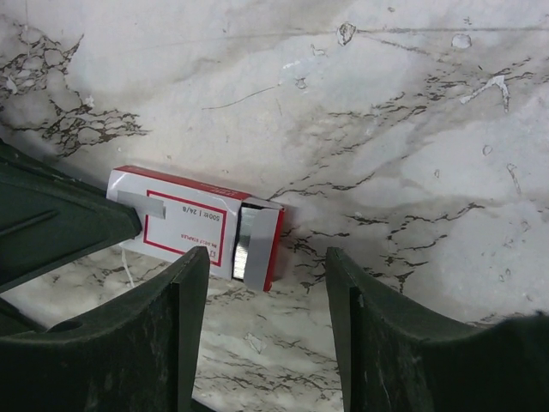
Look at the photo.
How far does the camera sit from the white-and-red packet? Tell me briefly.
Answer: Looks like 170 millimeters.
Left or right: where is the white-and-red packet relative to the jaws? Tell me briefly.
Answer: My answer: left.
